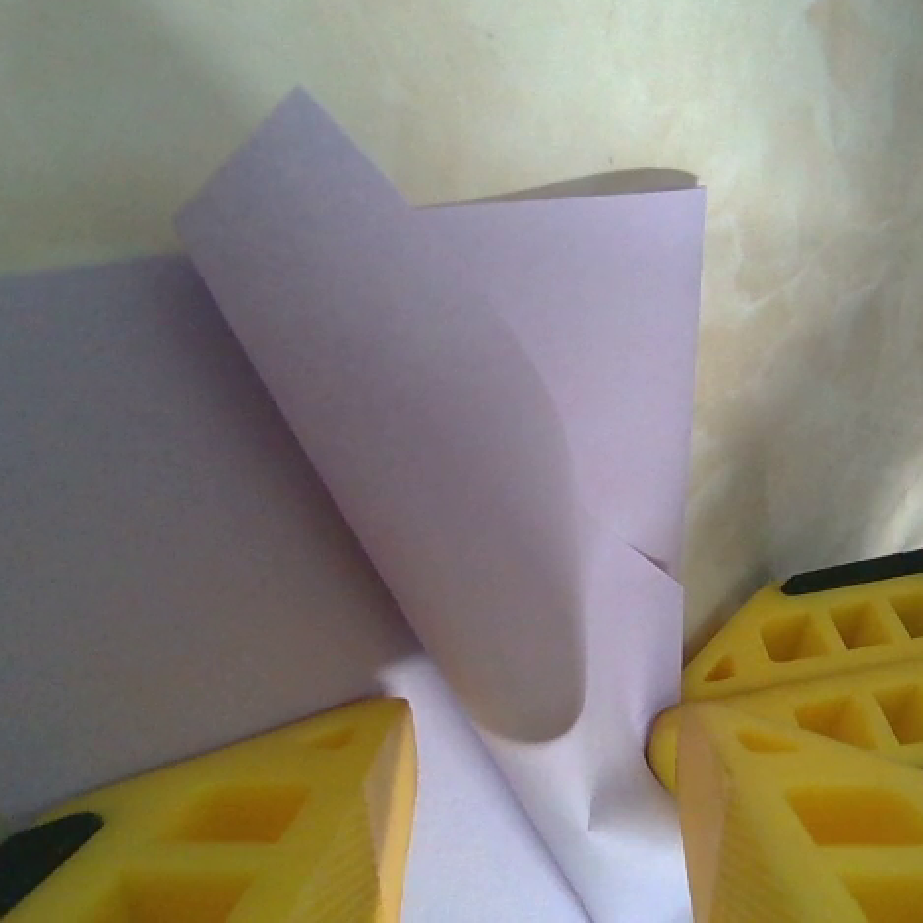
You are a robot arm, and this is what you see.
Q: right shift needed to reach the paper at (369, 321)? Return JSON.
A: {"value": false}
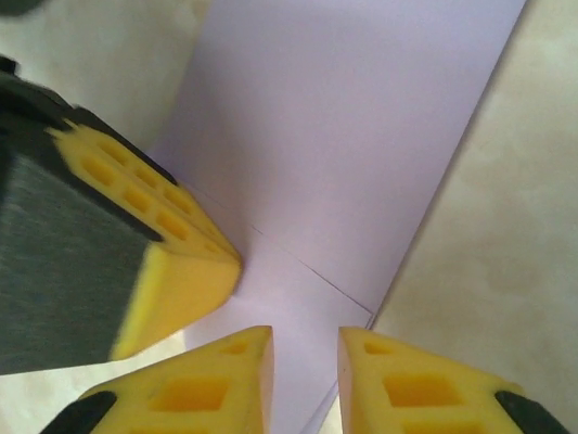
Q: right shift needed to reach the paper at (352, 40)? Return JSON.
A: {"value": true}
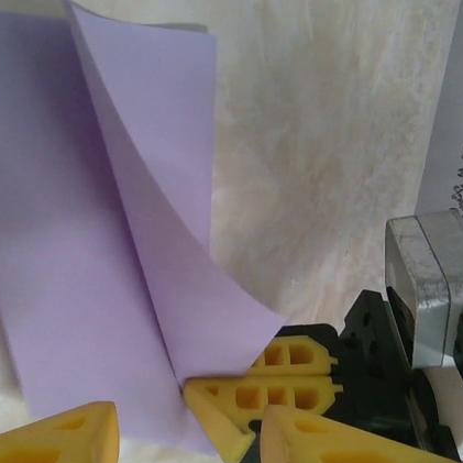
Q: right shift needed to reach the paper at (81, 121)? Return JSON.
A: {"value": false}
